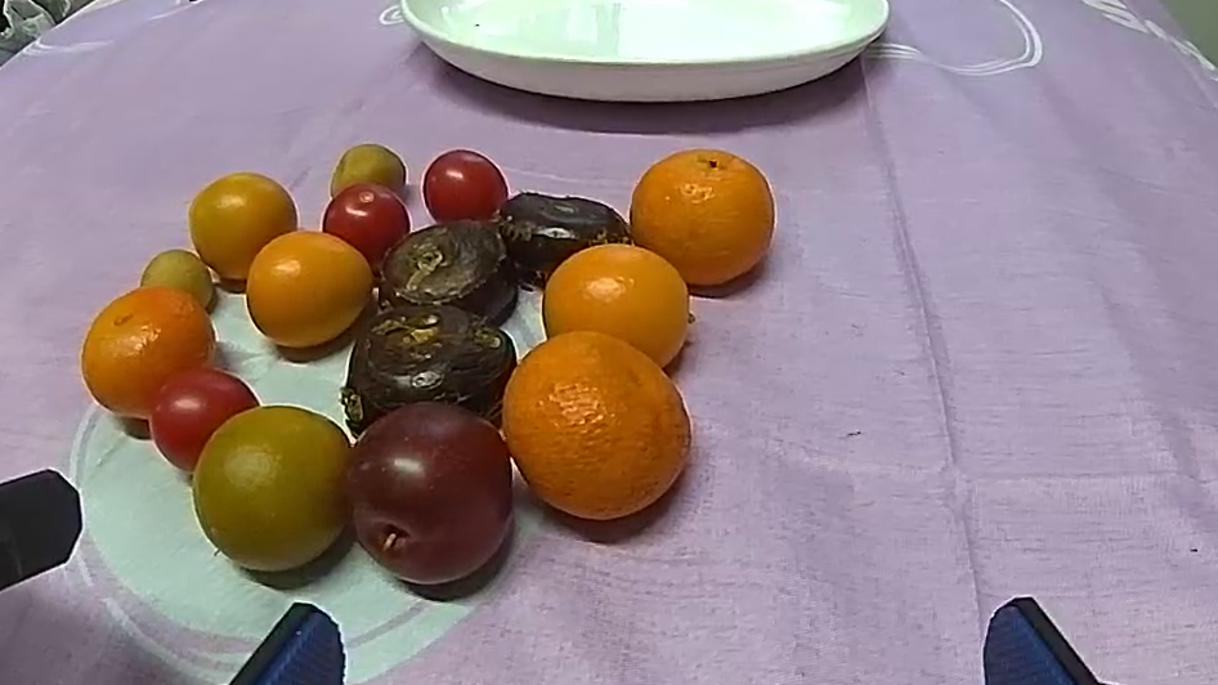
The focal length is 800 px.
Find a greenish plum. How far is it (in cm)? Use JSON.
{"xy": [269, 486], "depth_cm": 15.7}
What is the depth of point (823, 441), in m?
0.207
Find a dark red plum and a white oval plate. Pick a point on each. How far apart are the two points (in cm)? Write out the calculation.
Dark red plum: pixel (430, 492), depth ≈ 15.7 cm
White oval plate: pixel (645, 12), depth ≈ 41.9 cm
Offset in the image plane ≈ 23.8 cm
Depth offset = 41.9 - 15.7 = 26.2 cm
Straight-line distance = √(offset in the image plane² + depth offset²) = √(23.8² + 26.2²) = 35.4 cm
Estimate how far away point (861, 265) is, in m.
0.261
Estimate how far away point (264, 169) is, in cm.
30.0
